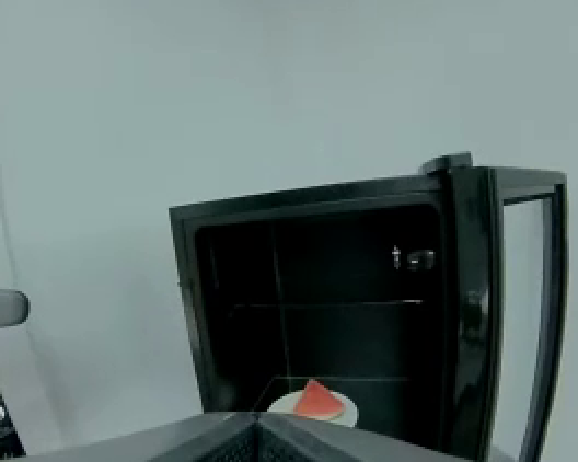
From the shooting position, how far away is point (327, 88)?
107.0 centimetres

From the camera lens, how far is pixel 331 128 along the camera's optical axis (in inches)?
42.65

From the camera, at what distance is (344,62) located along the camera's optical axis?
102.1 centimetres

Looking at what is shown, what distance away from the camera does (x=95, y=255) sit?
684mm

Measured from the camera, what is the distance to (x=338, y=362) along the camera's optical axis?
25.94 inches

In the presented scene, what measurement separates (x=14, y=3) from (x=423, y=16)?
1.064m

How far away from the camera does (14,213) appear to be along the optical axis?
0.555 meters

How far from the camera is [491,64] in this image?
0.779 metres

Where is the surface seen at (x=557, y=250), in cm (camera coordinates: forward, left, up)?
(53.3, -49.9, -2.9)

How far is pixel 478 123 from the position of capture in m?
0.828

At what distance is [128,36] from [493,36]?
96.8 cm

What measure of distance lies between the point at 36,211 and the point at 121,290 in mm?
270

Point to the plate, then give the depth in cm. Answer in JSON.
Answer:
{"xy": [344, 414], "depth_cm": 49.1}

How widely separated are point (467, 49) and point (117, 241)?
104.4 centimetres

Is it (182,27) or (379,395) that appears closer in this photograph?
(379,395)

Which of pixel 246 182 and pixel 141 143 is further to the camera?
pixel 246 182

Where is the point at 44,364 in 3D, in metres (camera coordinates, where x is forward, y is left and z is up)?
(0.571, 0.527, -0.286)

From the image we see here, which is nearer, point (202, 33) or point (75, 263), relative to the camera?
point (75, 263)
